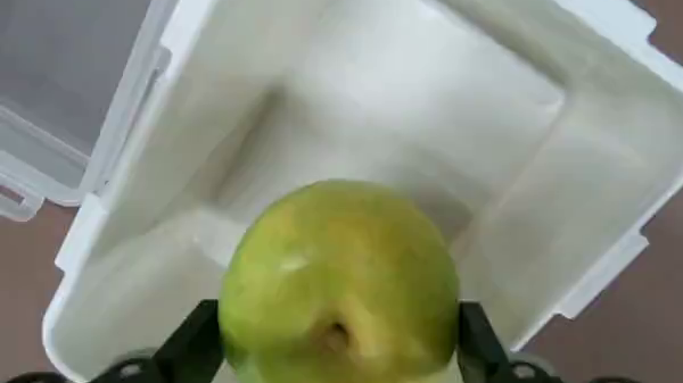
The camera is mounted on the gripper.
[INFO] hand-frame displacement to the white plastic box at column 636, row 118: Right by 0.102 meters, up by 0.068 meters and forward by 0.007 meters.
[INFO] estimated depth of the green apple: 0.119 meters.
